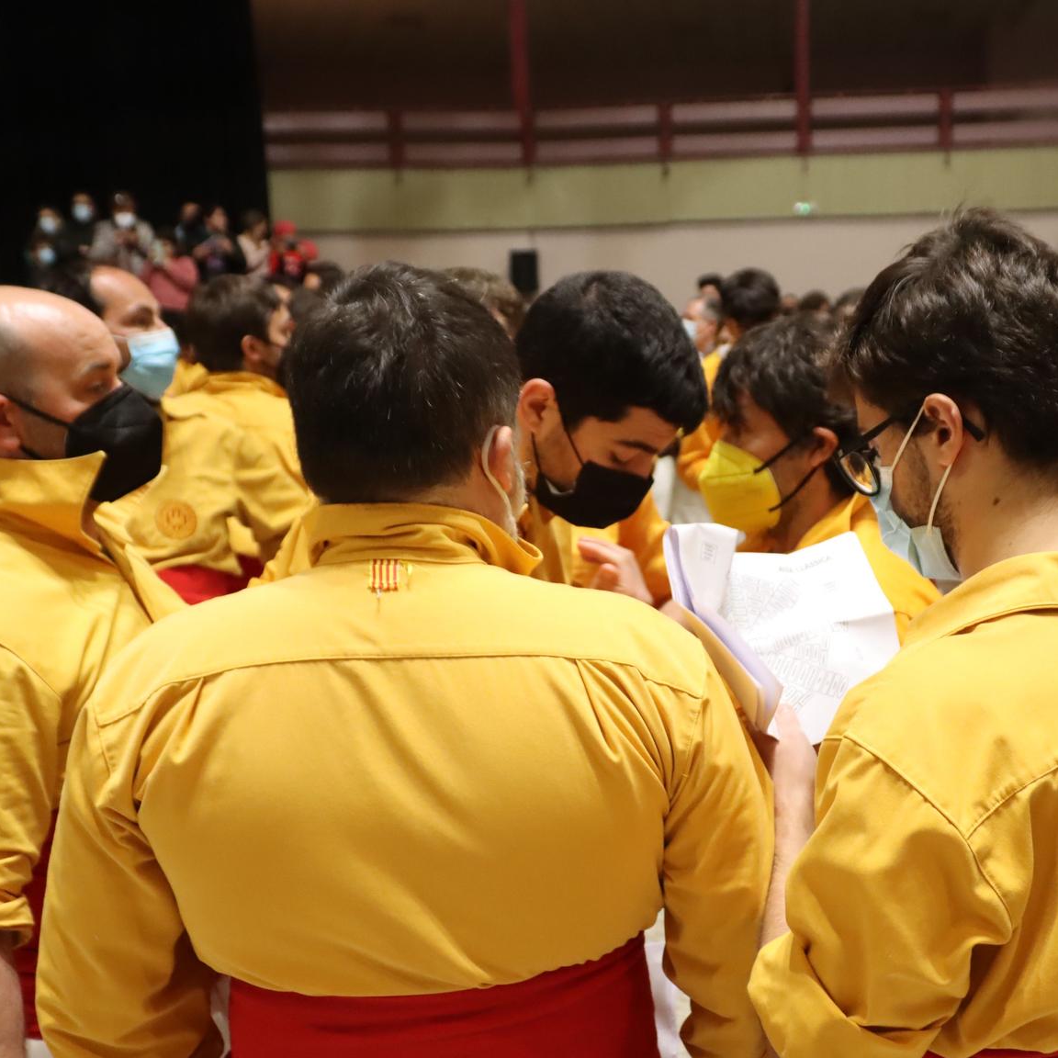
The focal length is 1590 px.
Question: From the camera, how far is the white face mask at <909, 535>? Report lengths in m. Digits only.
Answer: 1.29

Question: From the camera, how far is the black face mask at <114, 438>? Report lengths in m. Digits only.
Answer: 1.65

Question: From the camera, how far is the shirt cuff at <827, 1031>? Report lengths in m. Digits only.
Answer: 1.12

